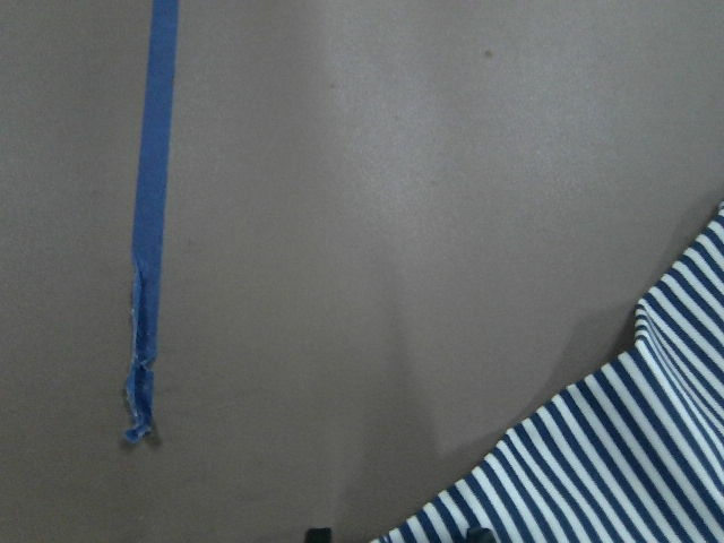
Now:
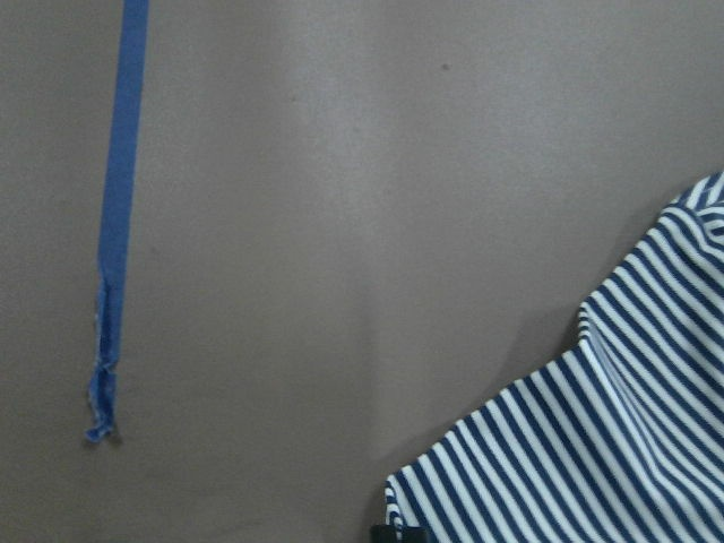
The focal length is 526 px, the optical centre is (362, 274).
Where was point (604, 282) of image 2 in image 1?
[663, 278]
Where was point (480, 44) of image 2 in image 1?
[525, 29]
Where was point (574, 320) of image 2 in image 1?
[630, 319]
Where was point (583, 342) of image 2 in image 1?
[639, 342]
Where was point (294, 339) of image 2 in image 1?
[337, 337]
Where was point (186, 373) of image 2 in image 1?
[225, 372]
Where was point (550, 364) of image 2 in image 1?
[605, 367]
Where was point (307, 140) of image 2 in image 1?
[347, 129]
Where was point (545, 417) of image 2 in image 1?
[600, 419]
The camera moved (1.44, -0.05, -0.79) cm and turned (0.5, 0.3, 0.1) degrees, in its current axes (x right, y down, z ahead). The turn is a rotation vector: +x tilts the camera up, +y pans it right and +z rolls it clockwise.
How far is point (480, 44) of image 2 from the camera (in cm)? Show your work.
Match in image 1: (525, 29)
Lens distortion: small
With the camera's turn undone = (525, 29) rotated by (-0.5, -0.3, -0.1) degrees = (521, 35)
Disparity in x = 521 − 480 = 41 px
Pixels from centre = 521 − 362 = 159 px
Depth = (focal length × move right − pixels from centre × move ahead) / disparity = (526 × 1.44 − 159 × (-0.79)) / 41 = (757.44 − (-125.61)) / 41 = 883.05 / 41 = 21.5 cm
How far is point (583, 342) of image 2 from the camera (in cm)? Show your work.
Match in image 1: (639, 342)
Lens distortion: small
With the camera's turn undone = (639, 342) rotated by (-0.5, -0.3, -0.1) degrees = (636, 346)
Disparity in x = 636 − 583 = 53 px
Pixels from centre = 636 − 362 = 274 px
Depth = (focal length × move right − pixels from centre × move ahead) / disparity = (526 × 1.44 − 274 × (-0.79)) / 53 = (757.44 − (-216.46)) / 53 = 973.9 / 53 = 18.4 cm
